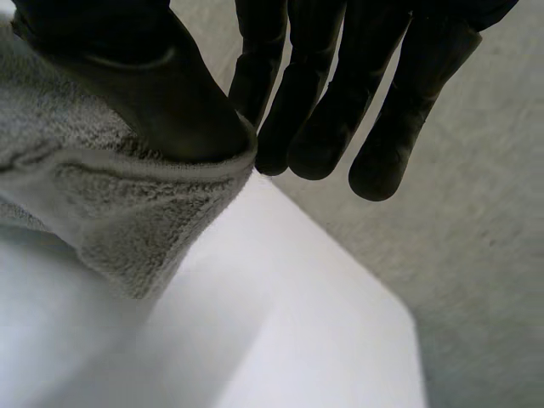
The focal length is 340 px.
Input: From the camera, how far is pixel (x=330, y=250)? Reply in plain English.
Output: 660 mm from the camera.
Input: For this image, determine the depth of pixel (x=400, y=354). Reply in plain English.
Output: Depth: 521 mm.
Input: Which is nearest the camera out of pixel (x=518, y=298) and pixel (x=522, y=17)? Reply in plain English.
Output: Pixel (x=522, y=17), by the look of it.
Input: 1200 mm — is pixel (x=431, y=123) closer than that to the camera? Reply YES or NO.
Output: YES
Input: Depth estimate for pixel (x=315, y=184), please. Reply in plain English.
Output: 715 mm from the camera.
Input: How far back from the lens is pixel (x=436, y=261)? Reply in plain English.
Output: It's about 669 mm away.
Input: how far pixel (x=431, y=123) from pixel (x=436, y=261)
Reply in plain English.
Output: Straight line: 272 mm.
